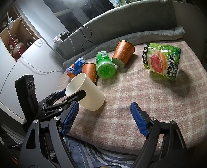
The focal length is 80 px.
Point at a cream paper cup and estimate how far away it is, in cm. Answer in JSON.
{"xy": [86, 95], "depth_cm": 18.0}
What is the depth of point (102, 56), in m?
0.293
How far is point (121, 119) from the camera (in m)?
0.173
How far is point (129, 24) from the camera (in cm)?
28.9
